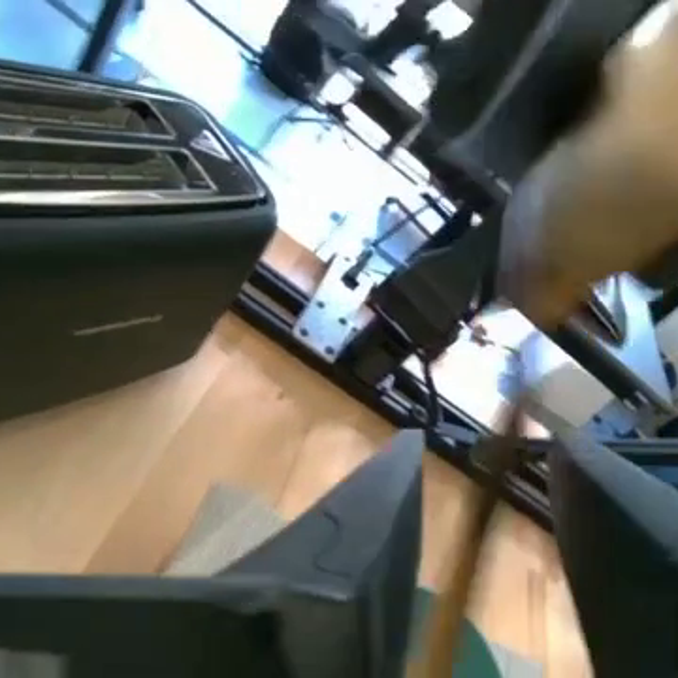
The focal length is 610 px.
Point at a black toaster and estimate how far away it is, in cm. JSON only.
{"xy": [27, 264], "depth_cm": 28.4}
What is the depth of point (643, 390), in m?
1.04
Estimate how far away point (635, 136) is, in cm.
13.3
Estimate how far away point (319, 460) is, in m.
0.55
